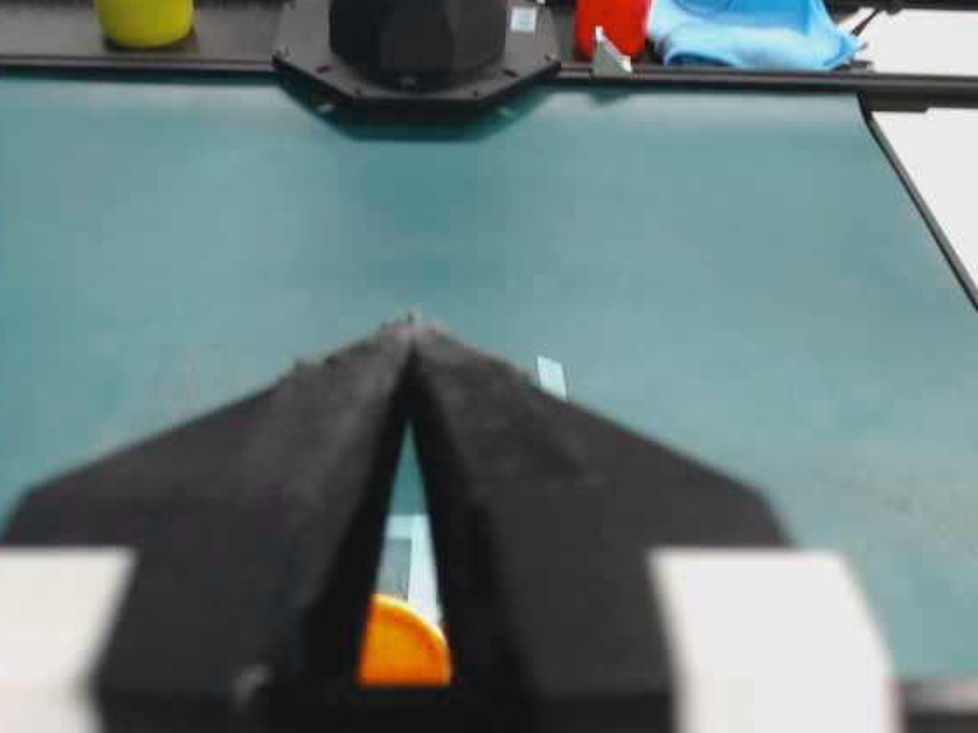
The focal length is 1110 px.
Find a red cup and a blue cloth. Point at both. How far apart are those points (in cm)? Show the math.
Red cup: pixel (617, 2), depth ≈ 82.6 cm
Blue cloth: pixel (744, 13), depth ≈ 89.7 cm
Difference in the image plane ≈ 11.8 cm
Depth difference = 89.7 - 82.6 = 7.1 cm
Distance = √(difference in the image plane² + depth difference²) = √(11.8² + 7.1²) = 13.8 cm
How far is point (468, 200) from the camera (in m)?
0.69
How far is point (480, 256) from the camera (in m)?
0.64
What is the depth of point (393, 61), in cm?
74.9
